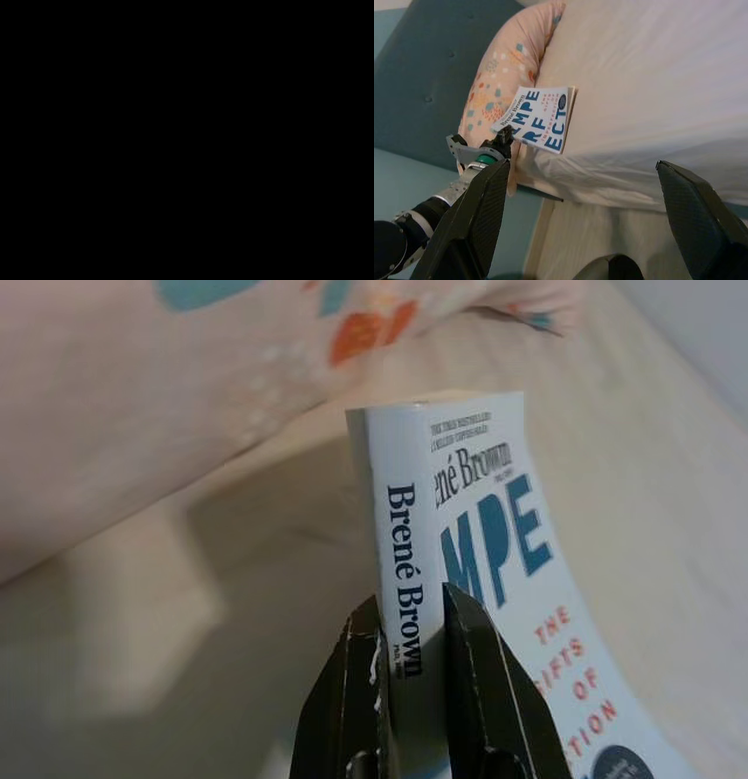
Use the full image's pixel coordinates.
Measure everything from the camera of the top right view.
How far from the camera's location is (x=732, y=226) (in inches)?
2.71

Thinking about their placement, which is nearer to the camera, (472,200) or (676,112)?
(472,200)

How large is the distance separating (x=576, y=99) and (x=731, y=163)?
257 millimetres

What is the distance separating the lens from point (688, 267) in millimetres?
83

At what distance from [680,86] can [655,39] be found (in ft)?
0.281

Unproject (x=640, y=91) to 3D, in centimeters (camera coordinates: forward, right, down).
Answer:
(27.2, 9.2, -5.2)

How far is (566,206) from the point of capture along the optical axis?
1.130 m

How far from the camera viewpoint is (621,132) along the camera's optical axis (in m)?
0.284

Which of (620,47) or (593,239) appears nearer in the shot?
(620,47)

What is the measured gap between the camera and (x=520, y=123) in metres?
0.543

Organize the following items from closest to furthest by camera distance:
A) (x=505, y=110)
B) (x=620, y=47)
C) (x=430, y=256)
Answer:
1. (x=430, y=256)
2. (x=620, y=47)
3. (x=505, y=110)

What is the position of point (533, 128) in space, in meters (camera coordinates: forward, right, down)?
(0.496, -0.057, -0.018)

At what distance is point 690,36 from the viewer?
23.2cm

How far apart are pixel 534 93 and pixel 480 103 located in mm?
181

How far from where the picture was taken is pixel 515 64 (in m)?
0.700

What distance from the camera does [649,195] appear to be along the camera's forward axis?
36.1 cm

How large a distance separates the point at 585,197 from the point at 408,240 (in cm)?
33.6
